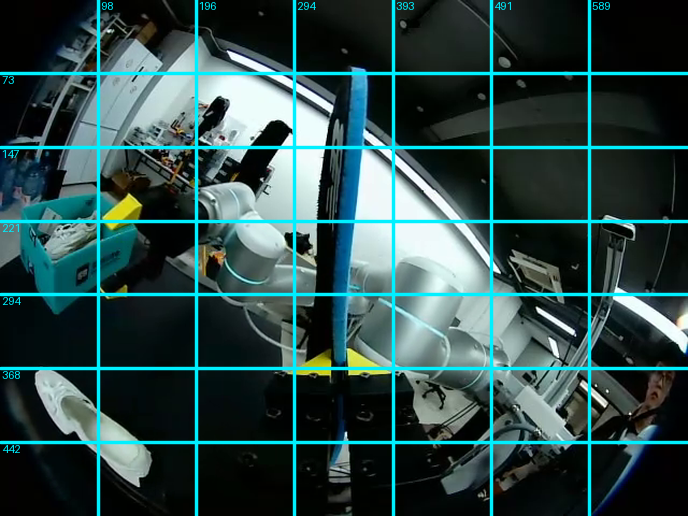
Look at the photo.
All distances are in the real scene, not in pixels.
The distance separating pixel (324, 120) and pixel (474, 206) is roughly 2.7 m.
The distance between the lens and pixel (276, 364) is 0.7 m.
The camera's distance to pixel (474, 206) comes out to 3.2 m.
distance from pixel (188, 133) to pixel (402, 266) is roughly 3.6 m
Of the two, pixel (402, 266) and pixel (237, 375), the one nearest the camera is pixel (402, 266).
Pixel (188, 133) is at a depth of 2.3 m.
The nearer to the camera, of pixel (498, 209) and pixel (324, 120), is pixel (324, 120).
